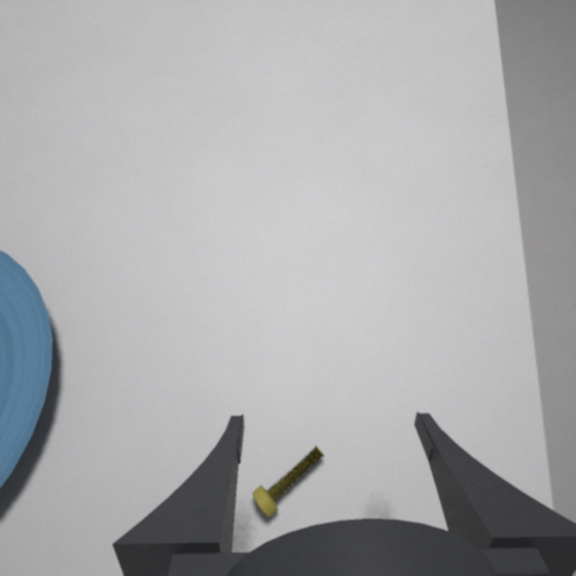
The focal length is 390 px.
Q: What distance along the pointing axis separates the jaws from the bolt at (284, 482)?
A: 2.8 centimeters in the pointing direction.
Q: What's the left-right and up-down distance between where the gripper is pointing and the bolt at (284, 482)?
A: Adjust 1.7 centimeters to the left and 7.6 centimeters down.
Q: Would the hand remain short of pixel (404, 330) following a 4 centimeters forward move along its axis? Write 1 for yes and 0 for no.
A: 1
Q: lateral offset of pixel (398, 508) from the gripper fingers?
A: Should be 4.4 centimeters to the right.
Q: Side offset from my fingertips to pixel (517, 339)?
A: Around 13.1 centimeters to the right.
